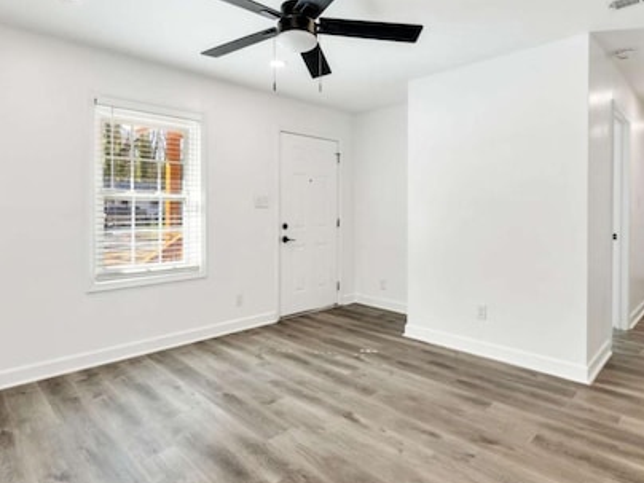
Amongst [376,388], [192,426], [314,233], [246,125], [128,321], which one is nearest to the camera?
[192,426]

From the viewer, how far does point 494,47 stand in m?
3.15

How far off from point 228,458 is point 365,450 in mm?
721

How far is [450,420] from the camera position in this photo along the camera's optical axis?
2566 mm

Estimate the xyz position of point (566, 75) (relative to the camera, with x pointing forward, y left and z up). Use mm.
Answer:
(2991, -1855, 1268)

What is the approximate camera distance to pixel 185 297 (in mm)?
3931

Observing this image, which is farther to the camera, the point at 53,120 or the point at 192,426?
the point at 53,120

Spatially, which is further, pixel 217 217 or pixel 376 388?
pixel 217 217

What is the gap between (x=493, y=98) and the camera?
11.2 ft

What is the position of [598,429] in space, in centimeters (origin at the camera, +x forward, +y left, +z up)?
(246, -160, -108)

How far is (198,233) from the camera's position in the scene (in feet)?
13.1

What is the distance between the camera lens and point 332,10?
253cm

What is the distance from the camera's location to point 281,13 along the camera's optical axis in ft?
6.60

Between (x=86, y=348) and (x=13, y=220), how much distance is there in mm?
1146

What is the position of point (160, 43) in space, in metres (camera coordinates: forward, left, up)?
(3.09, 1.30, 1.59)

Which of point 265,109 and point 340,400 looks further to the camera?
point 265,109

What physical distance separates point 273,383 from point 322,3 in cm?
253

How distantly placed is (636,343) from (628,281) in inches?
26.9

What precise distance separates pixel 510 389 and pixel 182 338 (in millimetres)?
2826

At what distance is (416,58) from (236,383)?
9.93ft

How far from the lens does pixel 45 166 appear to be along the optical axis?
3031 millimetres

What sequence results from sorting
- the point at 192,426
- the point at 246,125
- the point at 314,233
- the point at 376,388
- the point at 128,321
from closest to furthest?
the point at 192,426
the point at 376,388
the point at 128,321
the point at 246,125
the point at 314,233

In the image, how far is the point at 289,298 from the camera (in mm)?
4881
